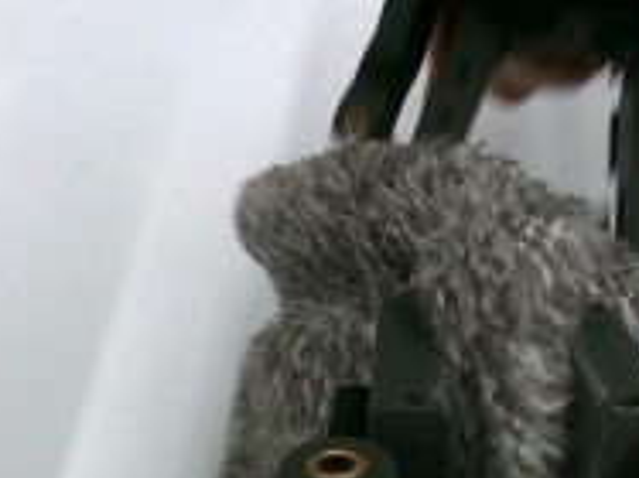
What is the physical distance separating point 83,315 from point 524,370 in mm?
244

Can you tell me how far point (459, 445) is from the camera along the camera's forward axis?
3.31 inches

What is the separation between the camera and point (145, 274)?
308 mm

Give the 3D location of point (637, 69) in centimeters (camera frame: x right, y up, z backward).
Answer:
(6.5, 3.5, -14.8)

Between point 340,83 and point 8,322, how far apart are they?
0.176 metres

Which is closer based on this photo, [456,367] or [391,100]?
[456,367]

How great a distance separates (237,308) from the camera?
0.296m

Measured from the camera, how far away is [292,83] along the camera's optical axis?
1.186 ft

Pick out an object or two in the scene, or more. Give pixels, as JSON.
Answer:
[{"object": "fluffy grey fabric pouch", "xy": [452, 254]}]

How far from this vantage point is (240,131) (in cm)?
34.7

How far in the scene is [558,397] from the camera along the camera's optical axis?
82 mm

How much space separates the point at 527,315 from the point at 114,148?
0.941 ft

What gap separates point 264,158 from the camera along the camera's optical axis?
0.337 meters

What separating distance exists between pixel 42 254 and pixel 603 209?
0.233 metres

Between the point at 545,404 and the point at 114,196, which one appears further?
the point at 114,196

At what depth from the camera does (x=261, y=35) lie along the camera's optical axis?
0.381 meters

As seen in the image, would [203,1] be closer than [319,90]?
No

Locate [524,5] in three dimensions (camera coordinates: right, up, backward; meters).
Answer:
(0.042, 0.048, -0.150)
